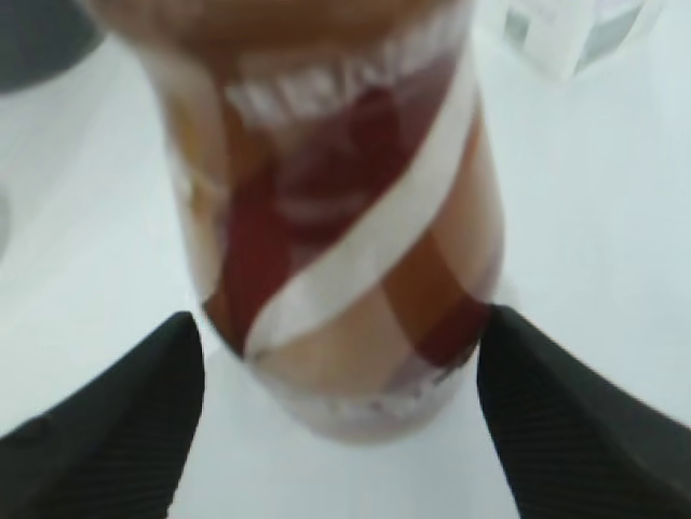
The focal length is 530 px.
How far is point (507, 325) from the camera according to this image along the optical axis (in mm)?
107

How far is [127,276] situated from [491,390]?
0.105 metres

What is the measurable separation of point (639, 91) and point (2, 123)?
22.2cm

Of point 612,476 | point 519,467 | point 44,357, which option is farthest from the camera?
point 44,357

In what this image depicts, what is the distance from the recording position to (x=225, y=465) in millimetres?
130

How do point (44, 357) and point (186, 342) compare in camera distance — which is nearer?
point (186, 342)

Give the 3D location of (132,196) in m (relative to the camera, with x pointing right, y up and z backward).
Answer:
(-0.068, 0.014, -0.169)

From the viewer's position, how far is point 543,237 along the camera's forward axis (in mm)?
152

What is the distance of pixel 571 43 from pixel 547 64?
16 millimetres

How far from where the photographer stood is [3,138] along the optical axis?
184mm

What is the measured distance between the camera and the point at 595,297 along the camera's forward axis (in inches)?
5.58

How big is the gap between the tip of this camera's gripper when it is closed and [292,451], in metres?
0.030

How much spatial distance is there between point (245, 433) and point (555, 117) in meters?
0.137

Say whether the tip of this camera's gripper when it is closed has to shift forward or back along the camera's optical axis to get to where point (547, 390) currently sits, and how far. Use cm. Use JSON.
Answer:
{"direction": "back", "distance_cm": 3.3}

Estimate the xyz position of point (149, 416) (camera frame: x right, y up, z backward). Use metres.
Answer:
(-0.034, -0.030, -0.091)

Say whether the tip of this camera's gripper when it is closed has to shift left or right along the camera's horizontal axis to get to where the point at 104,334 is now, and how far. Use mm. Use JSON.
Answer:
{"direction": "left", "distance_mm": 65}

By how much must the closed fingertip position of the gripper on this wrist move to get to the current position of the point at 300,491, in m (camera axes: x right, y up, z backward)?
(-0.010, -0.034, -0.004)

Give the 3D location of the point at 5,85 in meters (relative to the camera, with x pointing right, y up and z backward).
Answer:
(-0.122, 0.055, -0.191)

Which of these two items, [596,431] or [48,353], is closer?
[596,431]

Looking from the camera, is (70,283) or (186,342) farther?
(70,283)

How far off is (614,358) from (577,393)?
59mm

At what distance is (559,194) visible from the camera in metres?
0.160

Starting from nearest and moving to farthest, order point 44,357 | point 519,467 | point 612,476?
point 612,476
point 519,467
point 44,357

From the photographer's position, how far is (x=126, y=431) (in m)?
0.082

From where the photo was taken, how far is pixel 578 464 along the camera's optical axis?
0.077 meters

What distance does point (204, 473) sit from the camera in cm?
13.0
